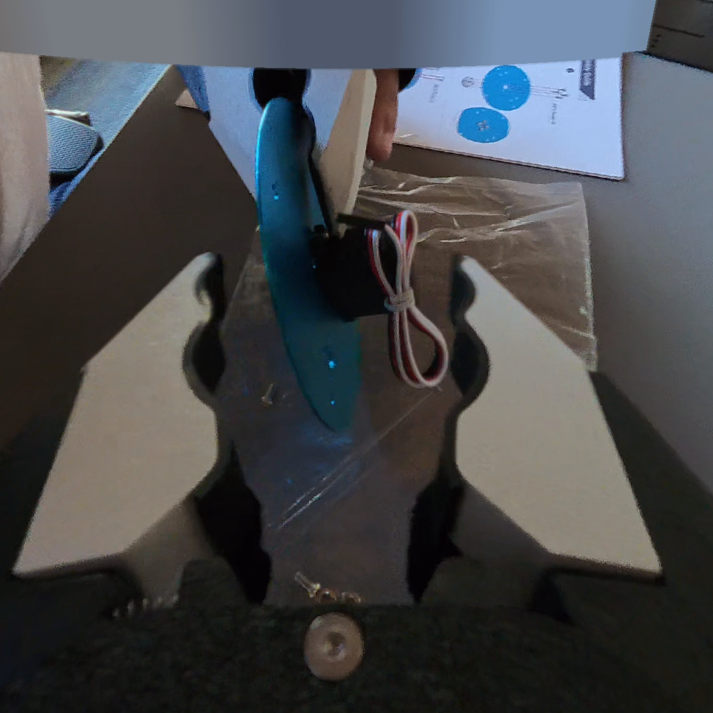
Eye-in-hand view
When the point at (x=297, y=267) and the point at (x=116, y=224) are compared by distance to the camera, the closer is the point at (x=297, y=267).
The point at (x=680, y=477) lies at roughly 2.9 in from the camera.
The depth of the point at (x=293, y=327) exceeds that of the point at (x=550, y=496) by 3.0 in.
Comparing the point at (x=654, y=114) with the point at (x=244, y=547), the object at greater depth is the point at (x=654, y=114).
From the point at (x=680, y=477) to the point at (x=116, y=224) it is 11.0 in.
